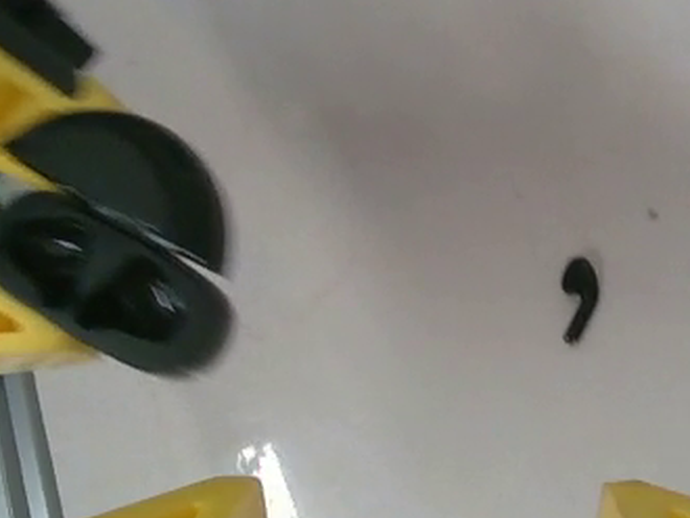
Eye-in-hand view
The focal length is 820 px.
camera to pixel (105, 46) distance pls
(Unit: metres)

About 0.480 metres from the camera.

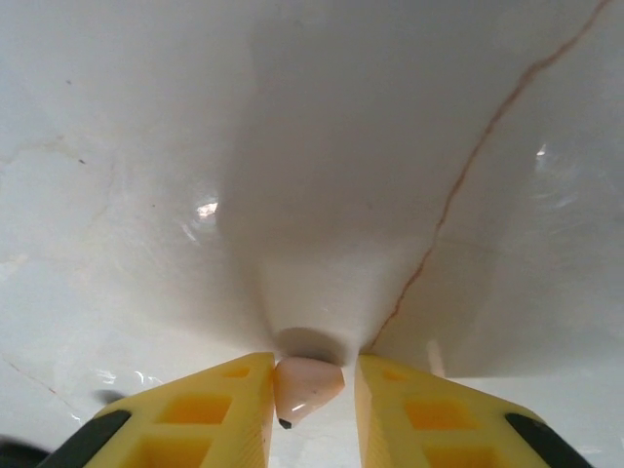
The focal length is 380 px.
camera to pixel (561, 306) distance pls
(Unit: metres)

About 0.070 metres from the camera.

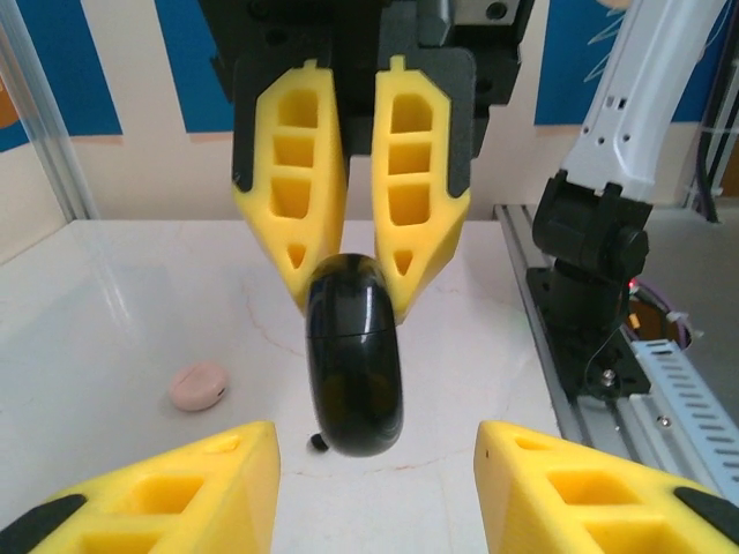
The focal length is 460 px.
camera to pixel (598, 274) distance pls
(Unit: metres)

About 0.385 metres from the camera.

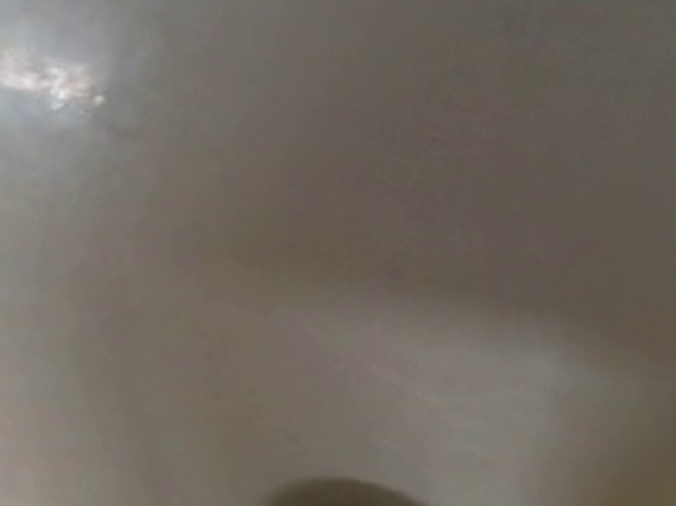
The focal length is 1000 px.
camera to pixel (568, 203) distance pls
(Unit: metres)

About 0.068 metres from the camera.

